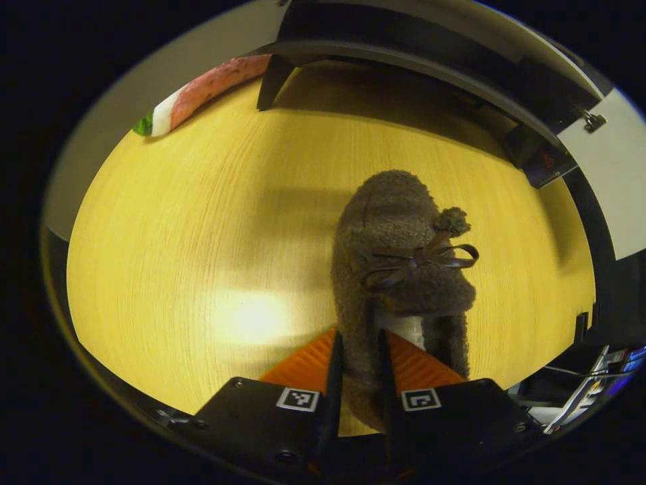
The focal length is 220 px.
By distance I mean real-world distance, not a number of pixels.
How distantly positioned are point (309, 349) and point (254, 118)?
0.298 metres

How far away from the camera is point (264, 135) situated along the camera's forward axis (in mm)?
222

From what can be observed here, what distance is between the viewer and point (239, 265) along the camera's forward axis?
16.9 cm

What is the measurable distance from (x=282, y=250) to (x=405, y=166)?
0.581ft

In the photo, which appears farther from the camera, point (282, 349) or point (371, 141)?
point (371, 141)

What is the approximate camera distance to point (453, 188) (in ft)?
0.729

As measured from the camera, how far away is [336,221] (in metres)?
0.188

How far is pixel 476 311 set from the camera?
0.547ft

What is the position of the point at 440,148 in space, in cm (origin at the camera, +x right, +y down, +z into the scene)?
(16.1, -15.7, 24.8)

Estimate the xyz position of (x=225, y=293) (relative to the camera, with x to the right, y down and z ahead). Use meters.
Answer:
(-0.082, 0.046, 0.160)

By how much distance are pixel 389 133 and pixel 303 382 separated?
0.308 m

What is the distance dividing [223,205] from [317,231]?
9.5 cm

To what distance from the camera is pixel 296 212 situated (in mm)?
190

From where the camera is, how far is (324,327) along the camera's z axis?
0.511 ft

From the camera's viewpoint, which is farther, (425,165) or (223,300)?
(425,165)

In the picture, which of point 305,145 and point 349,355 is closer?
point 349,355

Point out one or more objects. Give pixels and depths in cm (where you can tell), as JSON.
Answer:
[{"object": "dark brown ribbon bow", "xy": [419, 260]}, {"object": "fuzzy grey-brown slipper", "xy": [395, 270]}, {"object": "yellow wood-grain floor", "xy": [201, 236], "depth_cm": 17.5}]

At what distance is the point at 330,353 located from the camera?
0.347 ft
